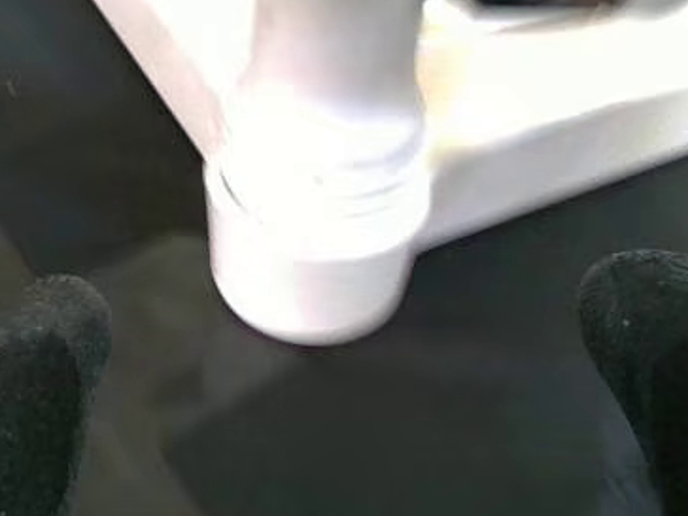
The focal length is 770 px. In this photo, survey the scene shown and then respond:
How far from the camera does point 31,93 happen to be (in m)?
0.267

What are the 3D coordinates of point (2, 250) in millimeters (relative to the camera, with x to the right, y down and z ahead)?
(-100, -2, 221)

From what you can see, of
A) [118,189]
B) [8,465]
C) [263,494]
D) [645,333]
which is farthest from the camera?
[118,189]

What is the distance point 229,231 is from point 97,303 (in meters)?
0.101

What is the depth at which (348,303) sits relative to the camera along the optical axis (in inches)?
8.23

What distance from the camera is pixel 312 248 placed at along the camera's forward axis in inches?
7.60

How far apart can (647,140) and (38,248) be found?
0.675 feet

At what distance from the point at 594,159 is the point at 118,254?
15.8 centimetres

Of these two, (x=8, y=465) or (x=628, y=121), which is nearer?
(x=8, y=465)

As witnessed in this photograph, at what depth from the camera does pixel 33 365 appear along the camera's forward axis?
7.8cm

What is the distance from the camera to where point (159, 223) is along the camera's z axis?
23.6cm

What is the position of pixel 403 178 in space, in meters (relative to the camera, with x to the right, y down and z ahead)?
(0.014, -0.019, 0.190)

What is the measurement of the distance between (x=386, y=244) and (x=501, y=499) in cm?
6.9

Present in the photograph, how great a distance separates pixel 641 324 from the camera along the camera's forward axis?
0.297 feet

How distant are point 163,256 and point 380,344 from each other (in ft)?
0.227

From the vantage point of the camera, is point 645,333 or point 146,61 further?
point 146,61

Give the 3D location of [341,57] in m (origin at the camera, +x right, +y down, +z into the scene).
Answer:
(-0.001, -0.042, 0.160)

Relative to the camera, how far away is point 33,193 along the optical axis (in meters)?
0.237

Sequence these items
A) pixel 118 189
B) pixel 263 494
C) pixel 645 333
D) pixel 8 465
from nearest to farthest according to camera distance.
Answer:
pixel 8 465, pixel 645 333, pixel 263 494, pixel 118 189

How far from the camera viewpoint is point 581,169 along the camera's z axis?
26.2 cm

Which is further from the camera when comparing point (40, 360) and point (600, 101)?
point (600, 101)

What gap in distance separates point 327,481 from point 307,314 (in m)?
0.043

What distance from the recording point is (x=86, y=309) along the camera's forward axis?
9.5 centimetres
